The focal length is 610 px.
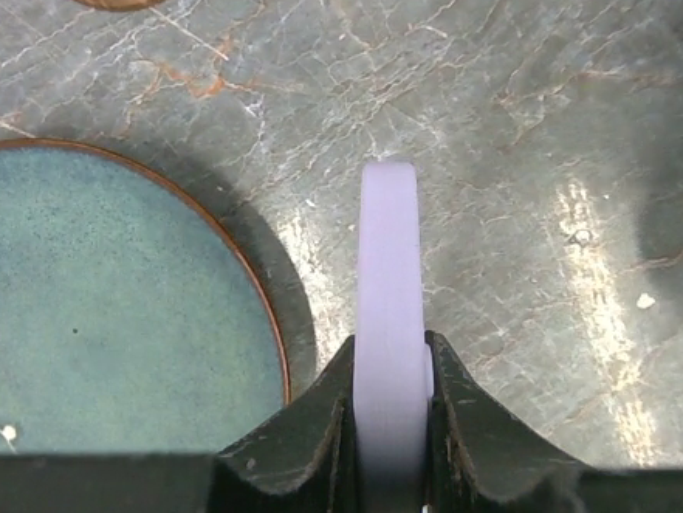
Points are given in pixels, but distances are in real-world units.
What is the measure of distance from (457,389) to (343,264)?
179 mm

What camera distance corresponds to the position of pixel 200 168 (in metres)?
0.28

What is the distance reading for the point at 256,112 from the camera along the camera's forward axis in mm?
278

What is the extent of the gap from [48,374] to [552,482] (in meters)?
0.31

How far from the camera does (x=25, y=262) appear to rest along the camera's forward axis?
0.968ft

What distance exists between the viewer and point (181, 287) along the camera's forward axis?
11.11 inches

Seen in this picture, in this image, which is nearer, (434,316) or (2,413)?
(434,316)

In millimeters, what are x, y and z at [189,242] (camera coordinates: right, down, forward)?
(-65, -6, 270)

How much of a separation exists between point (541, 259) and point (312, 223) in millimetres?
105

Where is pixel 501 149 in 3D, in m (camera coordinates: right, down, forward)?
(0.070, -0.047, 0.261)

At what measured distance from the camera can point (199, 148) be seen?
28.4 centimetres

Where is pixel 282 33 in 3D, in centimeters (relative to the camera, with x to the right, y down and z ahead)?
(-2.5, -9.7, 27.1)

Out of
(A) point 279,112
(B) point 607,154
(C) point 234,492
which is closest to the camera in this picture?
(C) point 234,492

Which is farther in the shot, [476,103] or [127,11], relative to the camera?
[127,11]

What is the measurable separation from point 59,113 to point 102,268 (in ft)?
0.24

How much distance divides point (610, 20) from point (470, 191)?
9.2 cm

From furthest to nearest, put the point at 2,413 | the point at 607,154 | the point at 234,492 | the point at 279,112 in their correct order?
the point at 2,413
the point at 279,112
the point at 607,154
the point at 234,492

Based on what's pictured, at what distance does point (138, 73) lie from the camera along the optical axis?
284mm

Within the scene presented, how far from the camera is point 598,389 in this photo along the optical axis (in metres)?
0.27

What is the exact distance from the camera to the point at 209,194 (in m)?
0.29

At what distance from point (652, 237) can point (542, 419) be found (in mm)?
97

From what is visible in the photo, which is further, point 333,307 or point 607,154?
point 333,307

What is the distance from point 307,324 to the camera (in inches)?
11.29
